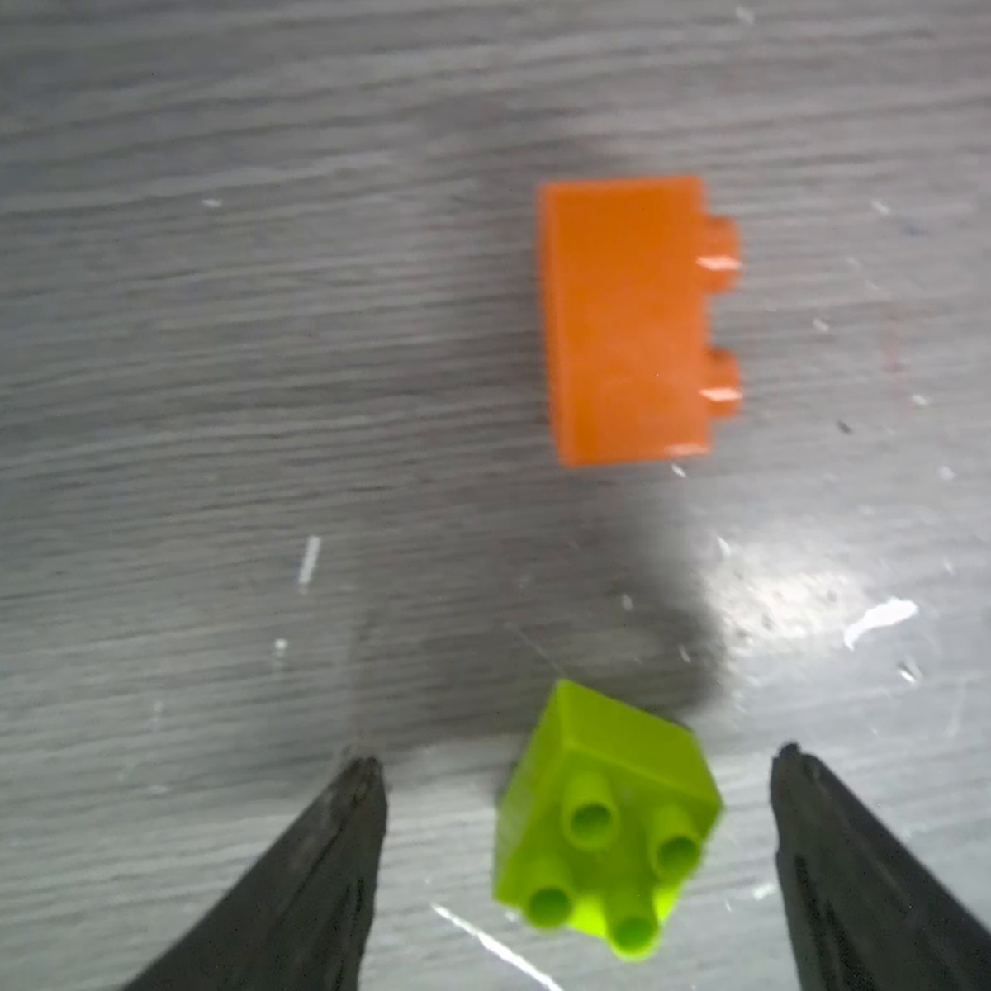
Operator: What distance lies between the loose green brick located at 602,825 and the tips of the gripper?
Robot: The loose green brick located at 602,825 is 1.7 cm away.
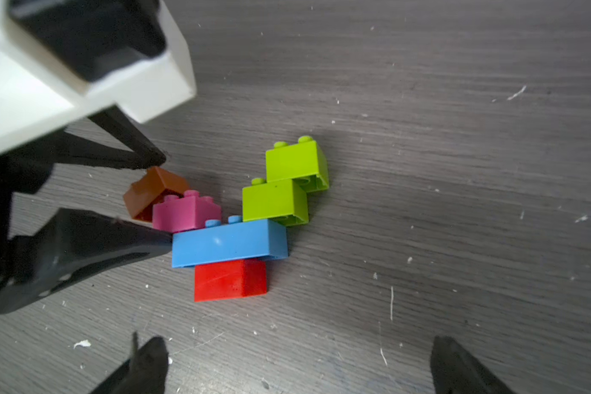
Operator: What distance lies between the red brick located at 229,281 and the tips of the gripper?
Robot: The red brick located at 229,281 is 8.2 cm away.
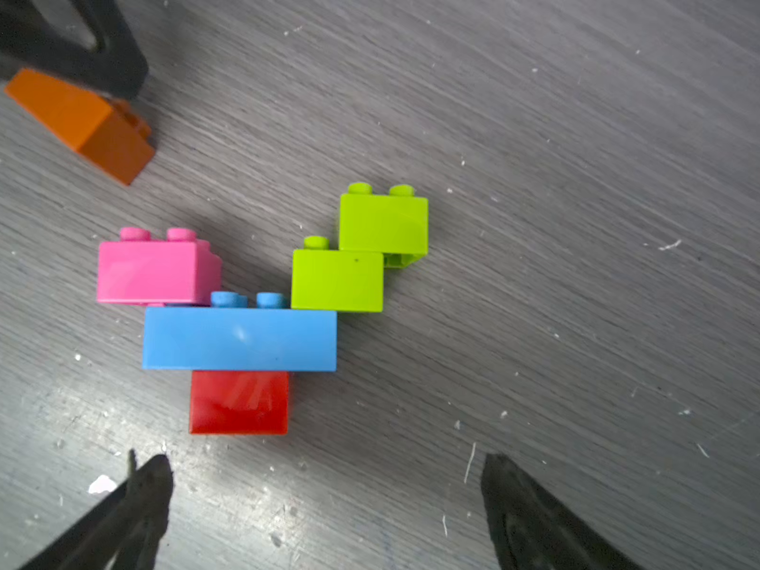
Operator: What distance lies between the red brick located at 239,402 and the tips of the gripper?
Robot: The red brick located at 239,402 is 3.9 cm away.
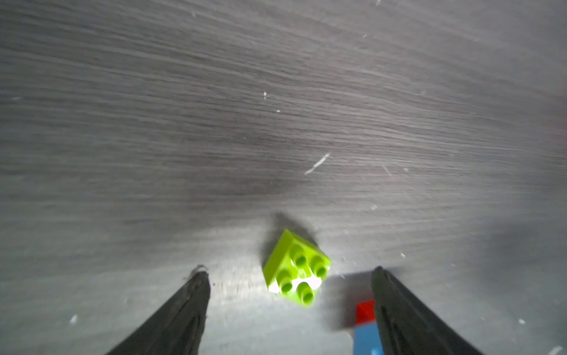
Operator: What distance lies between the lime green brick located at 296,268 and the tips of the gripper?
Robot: The lime green brick located at 296,268 is 2.4 cm away.
